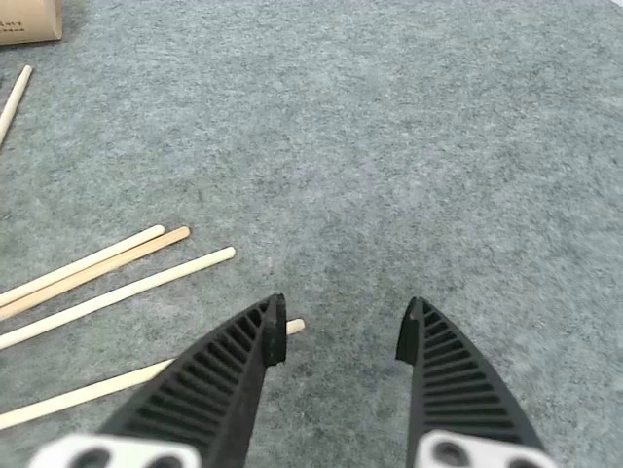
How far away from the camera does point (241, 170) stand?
23.5 centimetres

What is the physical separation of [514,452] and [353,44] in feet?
0.894

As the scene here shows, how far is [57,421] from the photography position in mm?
167

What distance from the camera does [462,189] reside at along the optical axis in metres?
0.228

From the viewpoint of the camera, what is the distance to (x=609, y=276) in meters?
0.201

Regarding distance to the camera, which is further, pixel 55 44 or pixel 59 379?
pixel 55 44

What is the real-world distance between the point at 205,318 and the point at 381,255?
0.084 m

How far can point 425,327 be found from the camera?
12.1 cm

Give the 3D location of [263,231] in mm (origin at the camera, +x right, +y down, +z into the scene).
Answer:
(-22, 1, 214)

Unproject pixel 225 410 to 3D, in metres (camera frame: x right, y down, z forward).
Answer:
(-0.016, 0.036, 0.088)

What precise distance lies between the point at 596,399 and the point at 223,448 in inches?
6.28

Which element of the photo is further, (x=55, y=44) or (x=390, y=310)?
(x=55, y=44)

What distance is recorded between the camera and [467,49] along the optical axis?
0.957 ft

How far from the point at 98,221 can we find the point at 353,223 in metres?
0.124

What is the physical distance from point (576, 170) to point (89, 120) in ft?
0.885

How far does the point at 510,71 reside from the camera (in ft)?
0.914

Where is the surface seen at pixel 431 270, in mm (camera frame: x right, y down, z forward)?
(57, 19, 203)

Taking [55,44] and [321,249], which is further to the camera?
[55,44]

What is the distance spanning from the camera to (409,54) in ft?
0.948

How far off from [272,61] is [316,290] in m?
0.163

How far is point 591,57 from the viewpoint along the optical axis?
0.285 metres
